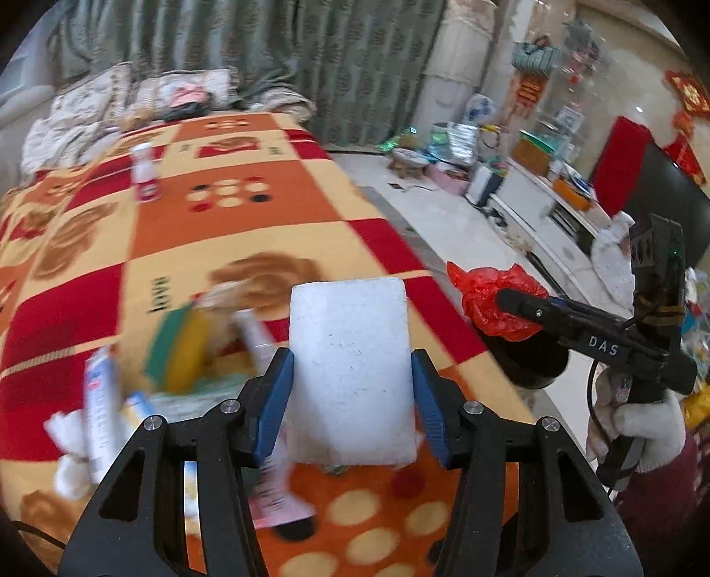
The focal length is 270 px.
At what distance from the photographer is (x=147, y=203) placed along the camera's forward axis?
1.220 feet

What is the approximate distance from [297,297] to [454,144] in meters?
2.160

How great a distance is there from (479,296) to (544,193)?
168.7 centimetres

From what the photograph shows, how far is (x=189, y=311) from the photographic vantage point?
0.532 feet

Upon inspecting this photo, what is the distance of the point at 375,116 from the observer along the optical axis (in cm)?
203.9

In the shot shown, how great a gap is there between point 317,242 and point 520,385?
0.354 meters

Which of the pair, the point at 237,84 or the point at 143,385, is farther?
the point at 237,84

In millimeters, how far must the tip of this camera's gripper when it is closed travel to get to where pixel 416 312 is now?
213

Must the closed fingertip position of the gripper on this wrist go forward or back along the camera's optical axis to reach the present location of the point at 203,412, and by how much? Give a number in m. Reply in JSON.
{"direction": "forward", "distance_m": 0.030}

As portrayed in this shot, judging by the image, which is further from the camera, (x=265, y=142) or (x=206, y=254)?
(x=265, y=142)

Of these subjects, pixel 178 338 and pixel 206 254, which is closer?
pixel 178 338

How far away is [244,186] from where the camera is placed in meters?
0.449

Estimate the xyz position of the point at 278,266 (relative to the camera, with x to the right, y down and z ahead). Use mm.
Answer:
(-91, -29, 333)

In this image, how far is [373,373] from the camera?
11.1 centimetres

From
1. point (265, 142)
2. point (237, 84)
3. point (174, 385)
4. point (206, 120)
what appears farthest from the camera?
point (237, 84)

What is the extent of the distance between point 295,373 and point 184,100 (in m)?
1.463

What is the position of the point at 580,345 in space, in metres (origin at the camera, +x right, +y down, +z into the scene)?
(0.119, 0.029, 0.104)

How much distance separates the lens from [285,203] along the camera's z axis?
0.431 meters

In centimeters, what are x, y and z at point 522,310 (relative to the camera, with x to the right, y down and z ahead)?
(11.3, 1.3, 15.5)

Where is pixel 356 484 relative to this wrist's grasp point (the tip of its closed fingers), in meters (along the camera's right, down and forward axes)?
(0.004, 0.126, 0.055)

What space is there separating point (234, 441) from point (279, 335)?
212 millimetres

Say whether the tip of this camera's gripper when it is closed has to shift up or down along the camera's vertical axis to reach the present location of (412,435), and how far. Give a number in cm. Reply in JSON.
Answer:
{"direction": "down", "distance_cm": 2.4}

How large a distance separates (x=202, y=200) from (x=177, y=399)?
1.183ft

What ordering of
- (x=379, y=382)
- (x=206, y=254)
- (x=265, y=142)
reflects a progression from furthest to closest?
(x=265, y=142) → (x=206, y=254) → (x=379, y=382)

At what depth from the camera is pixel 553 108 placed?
1.253 metres

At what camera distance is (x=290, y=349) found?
0.120 metres

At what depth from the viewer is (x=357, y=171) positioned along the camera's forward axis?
70.33 inches
